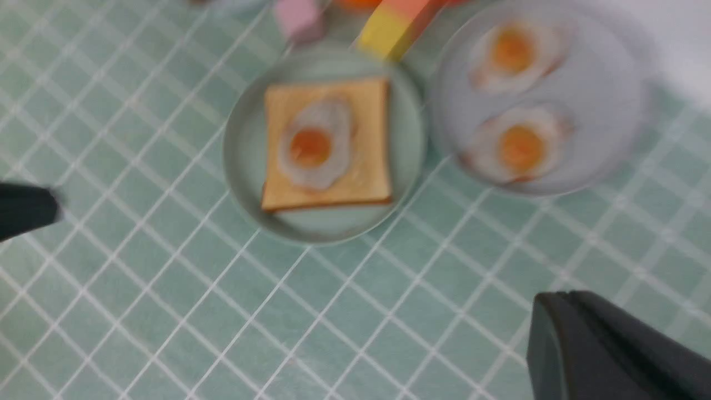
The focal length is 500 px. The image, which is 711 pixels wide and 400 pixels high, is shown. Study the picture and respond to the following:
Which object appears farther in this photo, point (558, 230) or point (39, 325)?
point (39, 325)

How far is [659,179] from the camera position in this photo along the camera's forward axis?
43.5 centimetres

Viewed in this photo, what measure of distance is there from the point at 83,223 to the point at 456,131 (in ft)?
1.207

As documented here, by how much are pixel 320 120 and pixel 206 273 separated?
6.93 inches

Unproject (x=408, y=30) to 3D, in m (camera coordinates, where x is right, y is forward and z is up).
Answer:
(0.038, 0.453, 0.160)

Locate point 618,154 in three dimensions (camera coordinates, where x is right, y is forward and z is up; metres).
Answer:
(0.219, 0.439, 0.047)

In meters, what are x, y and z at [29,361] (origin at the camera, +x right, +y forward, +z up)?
(-0.311, 0.467, -0.141)

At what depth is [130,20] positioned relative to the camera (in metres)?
0.534

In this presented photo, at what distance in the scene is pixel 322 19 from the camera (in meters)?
0.498

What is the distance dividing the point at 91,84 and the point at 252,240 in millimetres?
244

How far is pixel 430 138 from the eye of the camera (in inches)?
18.41

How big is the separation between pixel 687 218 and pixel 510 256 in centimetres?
15.0

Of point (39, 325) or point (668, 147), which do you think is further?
point (39, 325)

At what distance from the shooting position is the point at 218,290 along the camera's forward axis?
46.1cm

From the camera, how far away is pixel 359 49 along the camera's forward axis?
0.461 meters

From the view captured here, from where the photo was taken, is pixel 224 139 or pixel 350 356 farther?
pixel 224 139

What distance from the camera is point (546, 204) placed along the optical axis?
0.442m

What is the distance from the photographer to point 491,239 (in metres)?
0.442

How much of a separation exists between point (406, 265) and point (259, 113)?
0.666 feet

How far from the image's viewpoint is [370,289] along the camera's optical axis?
445 millimetres

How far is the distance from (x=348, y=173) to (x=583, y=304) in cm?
35.5
